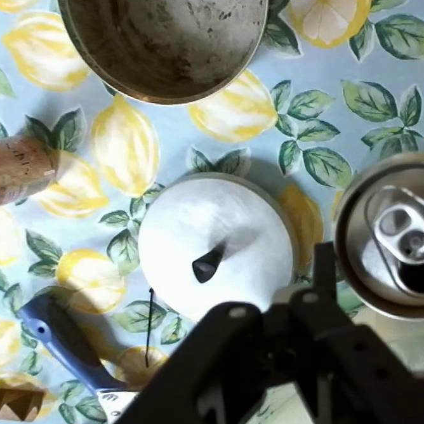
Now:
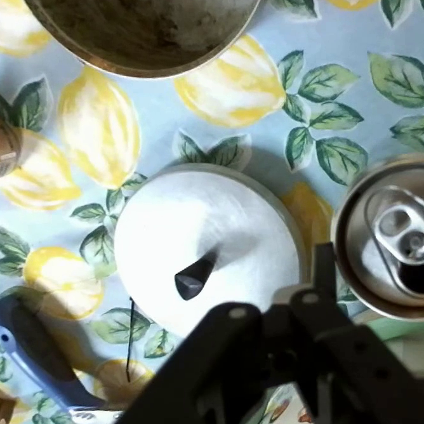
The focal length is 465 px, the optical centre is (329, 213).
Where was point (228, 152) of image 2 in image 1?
[232, 162]
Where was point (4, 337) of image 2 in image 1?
[40, 329]
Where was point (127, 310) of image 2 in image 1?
[146, 302]
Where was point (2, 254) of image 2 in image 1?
[38, 258]
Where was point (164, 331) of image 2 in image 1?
[178, 318]
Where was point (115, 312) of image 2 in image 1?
[136, 304]
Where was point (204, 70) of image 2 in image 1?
[213, 97]
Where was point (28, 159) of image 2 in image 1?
[63, 175]
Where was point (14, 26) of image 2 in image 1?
[56, 68]
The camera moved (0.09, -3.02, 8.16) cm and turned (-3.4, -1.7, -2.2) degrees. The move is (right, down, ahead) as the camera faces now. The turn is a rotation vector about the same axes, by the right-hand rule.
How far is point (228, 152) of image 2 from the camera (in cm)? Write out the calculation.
Same point in image 1: (232, 162)
Lens distortion: small
With the camera's turn undone = (232, 162) rotated by (3.4, 1.7, 2.2) degrees = (248, 131)
Parallax in y = 131 − 152 = -21 px
Pixels from centre = 131 − 213 = -82 px
Depth = (focal length × move down − pixels from centre × move ahead) / parallax = (465 × (-3.02) − (-82) × 8.16) / (-21) = (-1404.3 − (-669.12)) / (-21) = -735.18 / (-21) = 35.0 cm
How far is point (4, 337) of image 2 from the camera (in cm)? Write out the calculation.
Same point in image 1: (40, 329)
Lens distortion: small
With the camera's turn undone = (40, 329) rotated by (3.4, 1.7, 2.2) degrees = (59, 288)
Parallax in x = 59 − 4 = 55 px
Pixels from centre = 59 − 329 = -270 px
Depth = (focal length × move right − pixels from centre × move ahead) / parallax = (465 × 0.09 − (-270) × 8.16) / 55 = (41.85 − (-2203.2)) / 55 = 2245.05 / 55 = 40.8 cm
